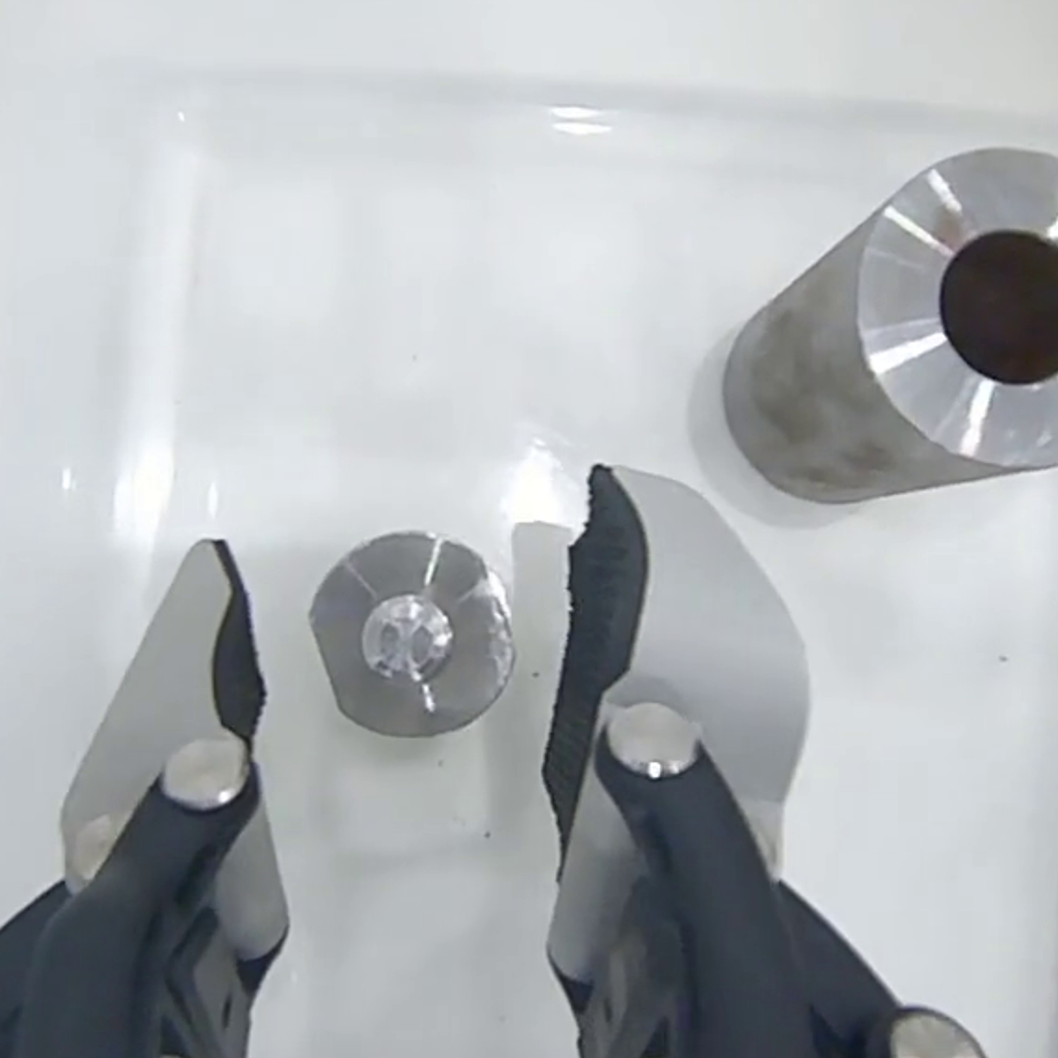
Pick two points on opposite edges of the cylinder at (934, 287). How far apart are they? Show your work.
Physical span: about 3.6 cm
Opposite edges: (915, 176), (969, 478)
Span in pixels = sqrt((969 - 915)^2 + (478 - 176)^2) = 307 px
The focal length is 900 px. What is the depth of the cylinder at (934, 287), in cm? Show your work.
Depth = focal length * physical span / span in pixels = 900 * 3.6 / 307 = 10.6 cm
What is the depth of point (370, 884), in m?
0.15
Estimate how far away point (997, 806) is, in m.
0.15
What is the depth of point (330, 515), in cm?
15.2
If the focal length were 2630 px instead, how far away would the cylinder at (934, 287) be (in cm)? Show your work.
Depth = focal length * physical span / span in pixels = 2630 * 3.6 / 307 = 30.8 cm
